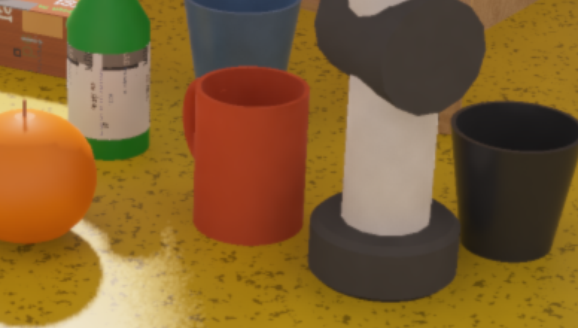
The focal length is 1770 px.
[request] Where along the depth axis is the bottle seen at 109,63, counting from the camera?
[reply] Roughly 113.1cm
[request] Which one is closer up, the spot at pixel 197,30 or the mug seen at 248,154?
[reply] The mug seen at 248,154
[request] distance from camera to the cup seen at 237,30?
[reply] Roughly 119.6cm
